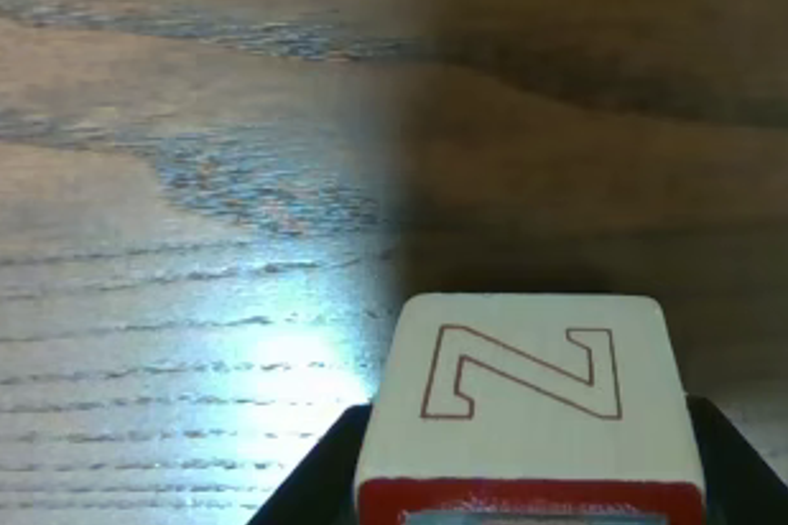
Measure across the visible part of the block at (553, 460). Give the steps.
True span ≈ 3.0 cm
Opposite edges: (360, 460), (697, 460)
Apparent span = 697 - 360 = 337 px
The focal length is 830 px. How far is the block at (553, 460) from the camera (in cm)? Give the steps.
Depth = focal length * true span / apparent span = 830 * 3.0 / 337 = 7.4 cm
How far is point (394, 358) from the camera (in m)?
0.086
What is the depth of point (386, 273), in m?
0.102
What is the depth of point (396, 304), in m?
0.103
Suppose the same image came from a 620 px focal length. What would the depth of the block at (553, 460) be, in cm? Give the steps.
Depth = focal length * true span / apparent span = 620 * 3.0 / 337 = 5.5 cm
